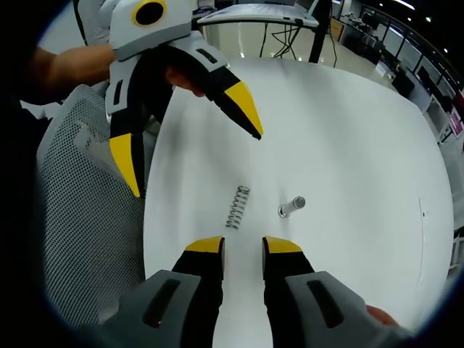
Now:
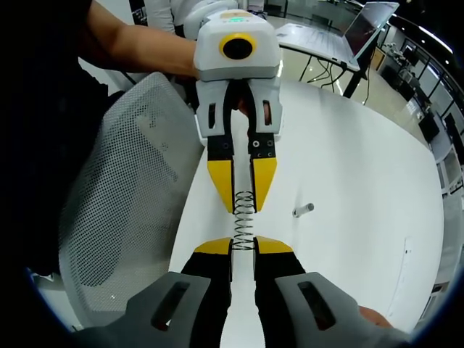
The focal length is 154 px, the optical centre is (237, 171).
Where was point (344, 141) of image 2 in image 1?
[322, 106]
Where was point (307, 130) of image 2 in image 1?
[272, 103]
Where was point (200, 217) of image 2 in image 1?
[161, 240]
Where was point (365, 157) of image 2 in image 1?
[352, 119]
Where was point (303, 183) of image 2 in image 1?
[282, 166]
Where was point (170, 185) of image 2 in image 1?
[124, 207]
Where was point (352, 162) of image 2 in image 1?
[338, 127]
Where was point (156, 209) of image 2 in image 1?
[117, 238]
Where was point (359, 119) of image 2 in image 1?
[333, 82]
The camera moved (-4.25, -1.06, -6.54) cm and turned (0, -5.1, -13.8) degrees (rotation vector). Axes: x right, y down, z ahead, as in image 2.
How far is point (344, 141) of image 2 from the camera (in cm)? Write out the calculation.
Match in image 1: (322, 106)
Lens distortion: too large to triangulate
Estimated depth ≈ 30.7 cm
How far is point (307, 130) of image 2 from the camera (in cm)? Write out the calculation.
Match in image 1: (272, 103)
Lens distortion: too large to triangulate
Estimated depth ≈ 31.9 cm
